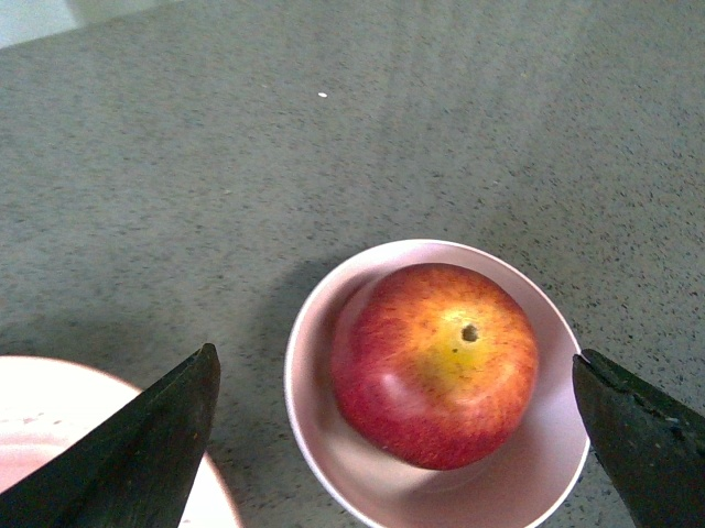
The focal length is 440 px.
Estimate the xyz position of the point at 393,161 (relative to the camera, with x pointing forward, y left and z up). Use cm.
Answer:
(28.9, -2.8, 7.2)

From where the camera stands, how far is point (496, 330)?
6.00 inches

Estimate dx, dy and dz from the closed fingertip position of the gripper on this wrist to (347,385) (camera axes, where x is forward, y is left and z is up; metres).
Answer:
(0.058, 0.010, -0.020)

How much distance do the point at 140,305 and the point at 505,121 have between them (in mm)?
271

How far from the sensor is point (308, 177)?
277 millimetres

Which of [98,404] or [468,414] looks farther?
[98,404]

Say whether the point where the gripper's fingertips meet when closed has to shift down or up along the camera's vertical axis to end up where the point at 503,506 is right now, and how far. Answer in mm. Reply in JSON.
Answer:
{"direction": "down", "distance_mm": 61}

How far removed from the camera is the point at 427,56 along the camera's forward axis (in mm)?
355

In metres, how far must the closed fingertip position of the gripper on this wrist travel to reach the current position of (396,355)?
0.049

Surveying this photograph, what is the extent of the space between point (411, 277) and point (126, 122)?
23.9 centimetres

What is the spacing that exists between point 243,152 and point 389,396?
7.86 inches

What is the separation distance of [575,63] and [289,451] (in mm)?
373

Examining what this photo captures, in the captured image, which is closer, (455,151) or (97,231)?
(97,231)

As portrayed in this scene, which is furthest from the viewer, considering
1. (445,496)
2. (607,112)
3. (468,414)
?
(607,112)

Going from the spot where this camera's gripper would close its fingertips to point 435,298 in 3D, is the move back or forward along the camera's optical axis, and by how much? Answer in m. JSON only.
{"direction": "forward", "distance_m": 0.055}

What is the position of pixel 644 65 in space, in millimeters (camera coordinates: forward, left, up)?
(366, -247, 173)

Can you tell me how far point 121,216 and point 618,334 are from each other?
11.18 inches

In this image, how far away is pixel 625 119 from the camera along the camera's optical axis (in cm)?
32.8

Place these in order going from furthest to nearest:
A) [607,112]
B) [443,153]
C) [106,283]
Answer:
[607,112] > [443,153] > [106,283]

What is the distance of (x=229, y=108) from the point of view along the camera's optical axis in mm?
307

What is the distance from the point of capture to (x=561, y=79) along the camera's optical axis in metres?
0.349

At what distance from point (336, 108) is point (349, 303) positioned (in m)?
0.183

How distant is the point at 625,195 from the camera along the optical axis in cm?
28.7

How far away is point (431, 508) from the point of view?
0.546 feet

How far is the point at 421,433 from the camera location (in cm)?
14.5

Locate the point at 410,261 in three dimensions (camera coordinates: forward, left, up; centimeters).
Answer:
(19.9, -2.7, 0.4)

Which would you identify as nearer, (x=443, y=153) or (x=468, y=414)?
(x=468, y=414)
